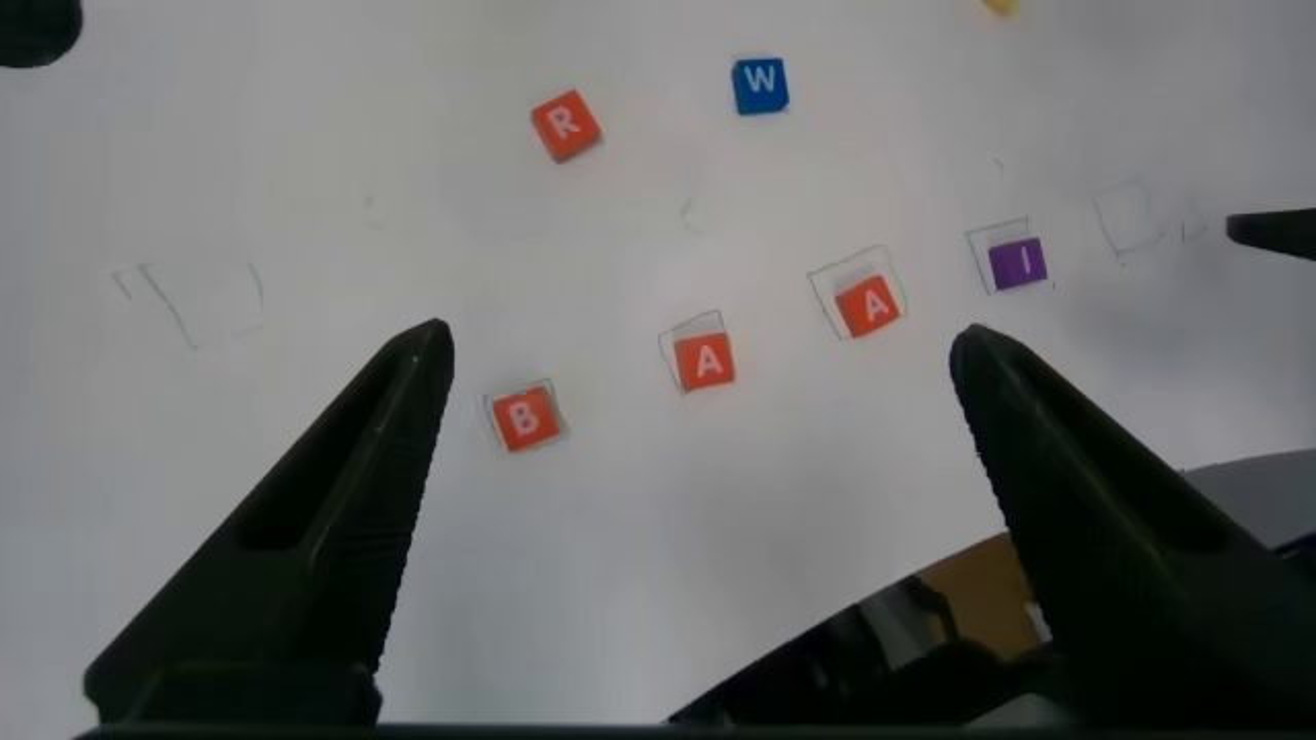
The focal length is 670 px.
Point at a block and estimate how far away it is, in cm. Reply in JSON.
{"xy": [564, 120], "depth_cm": 38.3}
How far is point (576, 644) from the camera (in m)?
0.382
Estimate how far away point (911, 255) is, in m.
0.444
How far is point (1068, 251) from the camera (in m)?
0.471
